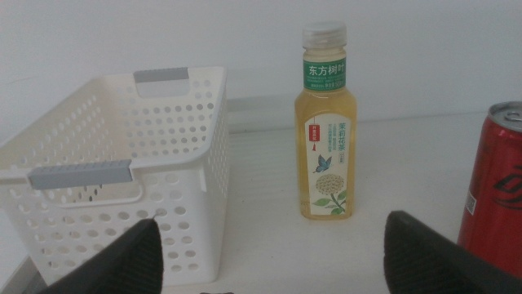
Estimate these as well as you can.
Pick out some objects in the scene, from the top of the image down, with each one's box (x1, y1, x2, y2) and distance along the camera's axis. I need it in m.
yellow tea bottle: [294, 21, 356, 220]; 0.340 m
white plastic basket: [0, 67, 229, 286]; 0.523 m
red soda can: [458, 102, 522, 278]; 0.282 m

